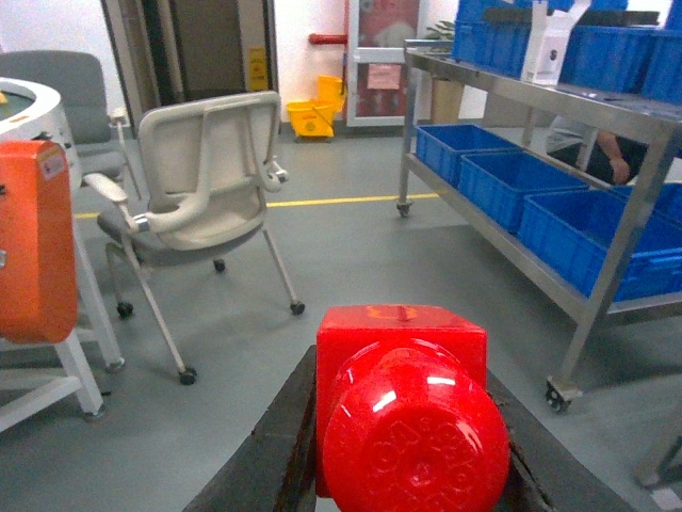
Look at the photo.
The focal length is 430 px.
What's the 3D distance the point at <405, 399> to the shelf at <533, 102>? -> approximately 1.49 metres
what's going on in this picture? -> it's an indoor work area with a rolling chair on the left, a metal rack holding blue bins on the right, a yellow mop bucket in the back and a glossy red object right in front of the camera.
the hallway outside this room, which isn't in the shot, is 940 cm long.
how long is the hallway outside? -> the hallway is 940 cm long.
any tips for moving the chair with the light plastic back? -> roll it slowly on its casters and keep a hand on the backrest so it doesn't tip.
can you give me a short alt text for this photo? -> a workspace with a grey floor, a wheeled chair, a metal rack of blue bins and a shiny red object up close.
